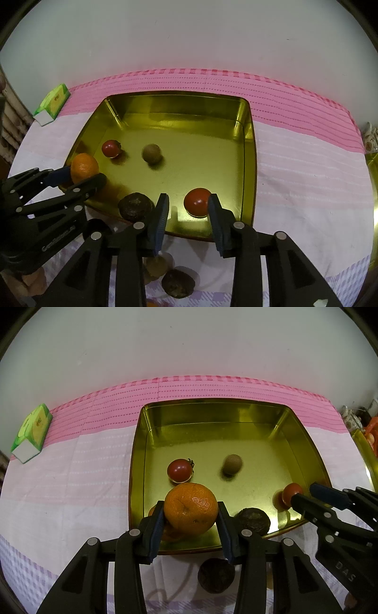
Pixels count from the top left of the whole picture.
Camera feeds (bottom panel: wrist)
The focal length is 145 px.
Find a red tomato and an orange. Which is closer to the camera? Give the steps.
Red tomato: at (180, 470), depth ~ 15.6 cm
Orange: at (190, 511), depth ~ 9.4 cm
Depths: 9.4 < 15.6
Closer to the camera: orange
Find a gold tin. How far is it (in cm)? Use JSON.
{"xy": [137, 453], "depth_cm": 14.9}
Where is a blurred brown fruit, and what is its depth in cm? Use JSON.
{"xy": [232, 464], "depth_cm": 16.6}
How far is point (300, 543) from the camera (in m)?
0.13
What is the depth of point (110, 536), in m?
0.14
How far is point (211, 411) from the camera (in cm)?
20.2
